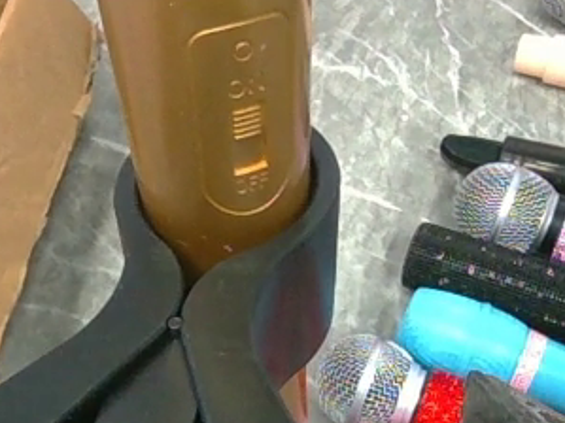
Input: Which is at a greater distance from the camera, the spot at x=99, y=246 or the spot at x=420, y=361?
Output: The spot at x=99, y=246
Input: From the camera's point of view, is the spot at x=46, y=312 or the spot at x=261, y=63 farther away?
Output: The spot at x=46, y=312
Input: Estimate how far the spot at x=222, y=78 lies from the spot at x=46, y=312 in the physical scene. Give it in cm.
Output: Roughly 37.2 centimeters
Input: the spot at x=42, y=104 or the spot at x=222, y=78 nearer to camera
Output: The spot at x=222, y=78
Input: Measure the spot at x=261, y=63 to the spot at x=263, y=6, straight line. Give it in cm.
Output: Roughly 1.0 centimeters
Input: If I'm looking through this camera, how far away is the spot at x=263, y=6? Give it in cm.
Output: Roughly 12.7 centimeters
